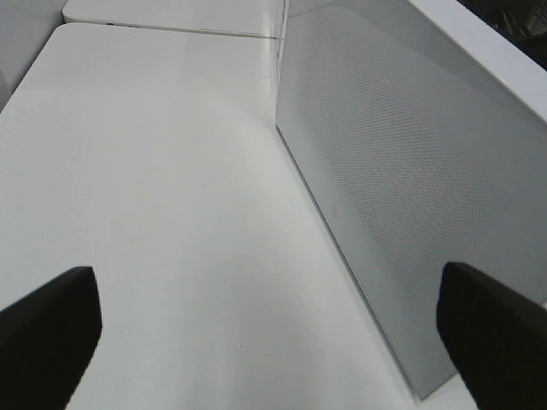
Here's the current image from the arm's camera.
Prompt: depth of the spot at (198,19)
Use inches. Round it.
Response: approx. 28 inches

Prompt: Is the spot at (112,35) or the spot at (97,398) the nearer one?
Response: the spot at (97,398)

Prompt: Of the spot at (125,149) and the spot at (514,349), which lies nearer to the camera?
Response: the spot at (514,349)

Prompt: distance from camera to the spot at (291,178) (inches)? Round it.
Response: approx. 19 inches

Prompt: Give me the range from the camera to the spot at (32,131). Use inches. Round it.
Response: approx. 20 inches

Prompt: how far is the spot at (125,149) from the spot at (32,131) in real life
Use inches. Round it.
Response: approx. 5 inches

